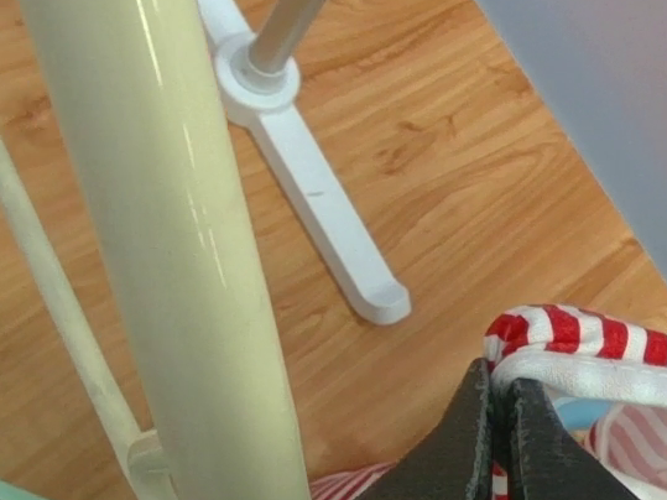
I'd like to know the distance between point (288, 124) and point (361, 43). [centimeters] -> 11.7 cm
Quick one: depth of point (454, 374) in centimeters? -> 57.0 cm
Depth estimate for point (562, 121), please. [centimeters] -> 73.0 cm
